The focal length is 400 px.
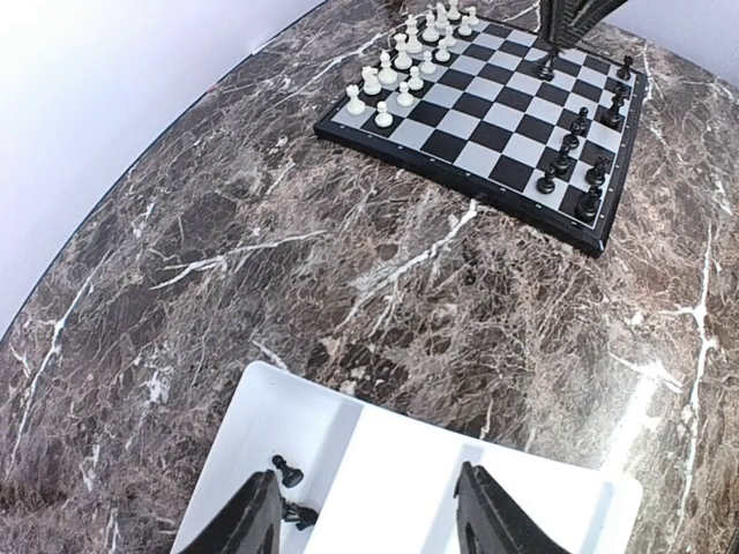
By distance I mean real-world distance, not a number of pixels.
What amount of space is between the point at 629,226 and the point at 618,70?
209 millimetres

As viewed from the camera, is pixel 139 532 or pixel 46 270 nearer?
pixel 139 532

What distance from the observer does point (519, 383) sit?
0.249 metres

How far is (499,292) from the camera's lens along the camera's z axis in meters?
0.280

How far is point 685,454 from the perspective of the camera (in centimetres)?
20.0

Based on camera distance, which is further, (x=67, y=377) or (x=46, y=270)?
(x=46, y=270)

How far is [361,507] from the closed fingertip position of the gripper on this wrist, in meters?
0.165

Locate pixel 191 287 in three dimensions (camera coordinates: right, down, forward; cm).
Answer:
(-14.7, 0.8, 32.4)

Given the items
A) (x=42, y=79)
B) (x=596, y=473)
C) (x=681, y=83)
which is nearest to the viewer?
(x=596, y=473)

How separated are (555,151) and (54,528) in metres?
0.575

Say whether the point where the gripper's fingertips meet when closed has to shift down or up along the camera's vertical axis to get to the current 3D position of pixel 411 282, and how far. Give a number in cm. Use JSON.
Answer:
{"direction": "up", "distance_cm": 5.1}

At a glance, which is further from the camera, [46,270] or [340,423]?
[46,270]

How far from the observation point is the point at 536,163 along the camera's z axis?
0.998ft

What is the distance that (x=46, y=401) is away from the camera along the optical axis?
0.299 meters

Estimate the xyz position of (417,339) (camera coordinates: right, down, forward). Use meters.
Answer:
(0.040, 0.043, 0.275)

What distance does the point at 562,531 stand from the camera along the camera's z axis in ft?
0.647

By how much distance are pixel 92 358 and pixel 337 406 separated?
0.242m

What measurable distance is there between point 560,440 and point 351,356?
15.8cm

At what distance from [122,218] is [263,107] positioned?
201 mm

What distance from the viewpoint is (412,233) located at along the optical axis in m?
0.312

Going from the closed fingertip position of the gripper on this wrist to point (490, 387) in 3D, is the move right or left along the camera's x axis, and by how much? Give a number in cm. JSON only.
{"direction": "right", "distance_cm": 8.6}

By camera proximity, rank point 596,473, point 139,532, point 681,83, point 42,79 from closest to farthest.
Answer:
point 596,473 < point 139,532 < point 42,79 < point 681,83

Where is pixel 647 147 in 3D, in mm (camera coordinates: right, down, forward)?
(293, -134, 315)

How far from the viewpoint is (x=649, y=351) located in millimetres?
238

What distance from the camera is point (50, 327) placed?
33.6 cm

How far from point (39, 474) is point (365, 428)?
33.0 cm

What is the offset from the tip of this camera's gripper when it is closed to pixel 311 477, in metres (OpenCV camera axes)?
(-0.035, 0.079, 0.149)
